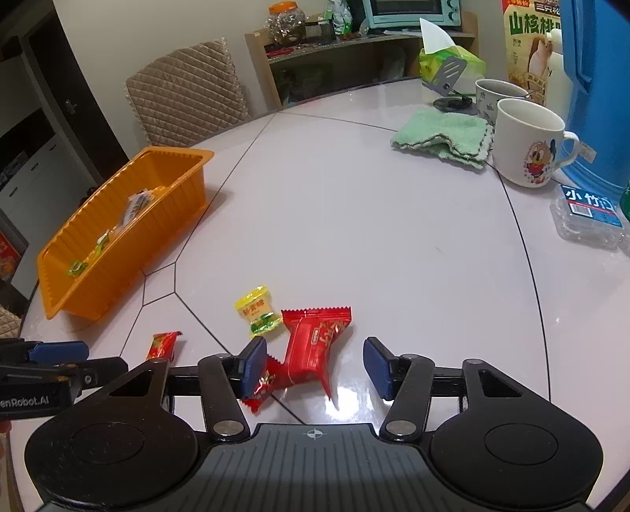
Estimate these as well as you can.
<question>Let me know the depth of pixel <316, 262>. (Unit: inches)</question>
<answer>About 10.4in from the camera.</answer>
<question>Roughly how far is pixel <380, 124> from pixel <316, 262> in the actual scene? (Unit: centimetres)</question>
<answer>Around 28.3cm, point to point.</answer>
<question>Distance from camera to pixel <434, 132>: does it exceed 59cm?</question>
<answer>no</answer>
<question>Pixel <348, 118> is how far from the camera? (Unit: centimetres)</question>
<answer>That's 44.2cm.</answer>
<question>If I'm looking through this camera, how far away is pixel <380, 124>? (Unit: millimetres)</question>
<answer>I'd estimate 410mm.</answer>
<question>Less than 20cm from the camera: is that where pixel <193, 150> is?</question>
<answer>no</answer>
